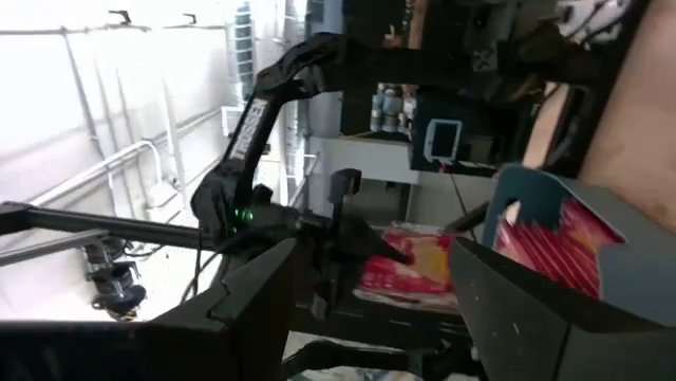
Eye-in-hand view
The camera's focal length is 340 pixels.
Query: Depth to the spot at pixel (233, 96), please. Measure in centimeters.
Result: I'd say 389.0 centimeters.
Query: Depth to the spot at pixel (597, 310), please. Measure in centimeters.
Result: I'd say 6.1 centimeters.
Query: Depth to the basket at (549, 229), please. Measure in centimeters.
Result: I'd say 44.1 centimeters.
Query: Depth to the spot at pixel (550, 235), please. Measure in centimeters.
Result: I'd say 42.4 centimeters.
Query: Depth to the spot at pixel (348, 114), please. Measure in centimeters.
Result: I'd say 470.5 centimeters.
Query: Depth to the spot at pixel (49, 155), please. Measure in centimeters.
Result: I'd say 210.3 centimeters.
